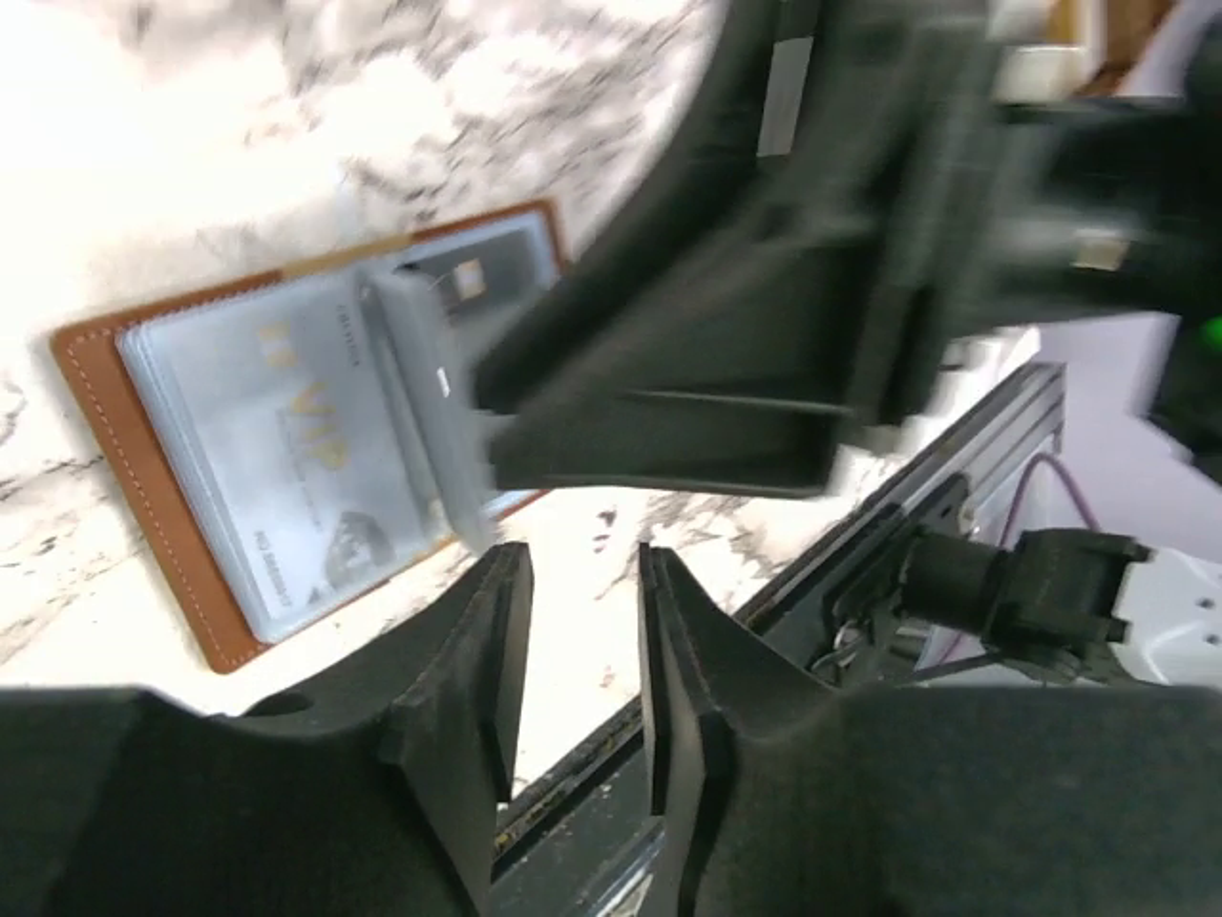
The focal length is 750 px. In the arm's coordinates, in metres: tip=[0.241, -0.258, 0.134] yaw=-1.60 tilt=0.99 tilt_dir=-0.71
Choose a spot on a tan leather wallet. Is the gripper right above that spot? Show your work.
Tan leather wallet: at (86, 354)
Going straight down, the gripper lands at: (352, 490)
Offset right in the image ≈ -0.062 m
Offset up in the image ≈ 0.040 m
Image right, in the arm's axes = (cos(yaw), sin(yaw)) = (cos(-1.60), sin(-1.60)) = (-0.029, -1.000)
Image up, in the arm's axes = (-sin(yaw), cos(yaw)) = (1.000, -0.029)
Move = offset right × image right + offset up × image up = -0.062 × (-0.029, -1.000) + 0.040 × (1.000, -0.029) = (0.042, 0.061) m
New position = tip + move = (0.241, -0.258) + (0.042, 0.061) = (0.283, -0.197) m
Distance to move = √(0.042² + 0.061²) = 0.074 m
Lined up (within 0.02 m)? 0.074 ≥ 0.02, so no
